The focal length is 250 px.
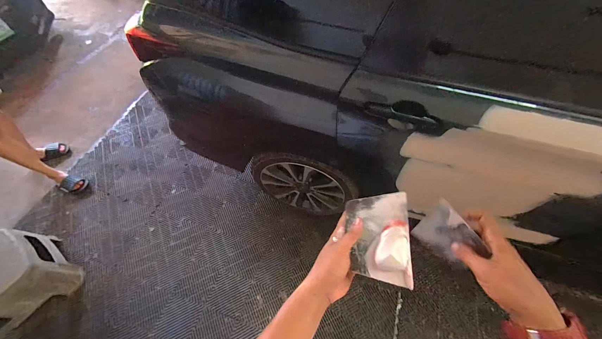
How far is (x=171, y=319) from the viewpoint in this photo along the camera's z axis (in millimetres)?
1354

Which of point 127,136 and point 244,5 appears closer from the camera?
point 244,5

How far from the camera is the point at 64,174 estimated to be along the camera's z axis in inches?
70.39

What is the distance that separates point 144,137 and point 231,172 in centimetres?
85.2

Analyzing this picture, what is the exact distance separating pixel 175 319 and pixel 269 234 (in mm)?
662

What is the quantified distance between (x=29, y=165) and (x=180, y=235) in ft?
3.90

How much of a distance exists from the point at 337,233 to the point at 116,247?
1.69 meters

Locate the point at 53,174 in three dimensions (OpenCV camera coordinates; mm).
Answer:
(-1759, 36, 1803)

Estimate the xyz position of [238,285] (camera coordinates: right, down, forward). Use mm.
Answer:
(-357, 664, 1458)

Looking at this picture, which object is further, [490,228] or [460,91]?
[490,228]

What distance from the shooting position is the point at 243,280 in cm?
147.0

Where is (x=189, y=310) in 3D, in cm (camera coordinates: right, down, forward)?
(-61.0, 77.1, 138.9)

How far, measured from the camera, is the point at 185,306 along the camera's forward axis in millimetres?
1402

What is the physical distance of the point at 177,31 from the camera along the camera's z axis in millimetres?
1145

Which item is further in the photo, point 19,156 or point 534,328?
point 19,156

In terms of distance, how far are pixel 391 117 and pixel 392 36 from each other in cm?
55.0

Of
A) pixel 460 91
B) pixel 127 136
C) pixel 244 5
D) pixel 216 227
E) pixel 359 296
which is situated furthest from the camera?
pixel 127 136

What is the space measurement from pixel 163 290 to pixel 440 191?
61.58 inches

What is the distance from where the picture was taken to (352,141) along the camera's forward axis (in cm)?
112.1

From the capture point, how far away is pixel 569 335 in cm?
30.3

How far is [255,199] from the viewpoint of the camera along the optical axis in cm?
170.7

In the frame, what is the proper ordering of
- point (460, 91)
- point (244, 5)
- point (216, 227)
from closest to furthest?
point (460, 91)
point (244, 5)
point (216, 227)

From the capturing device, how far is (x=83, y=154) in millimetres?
1952
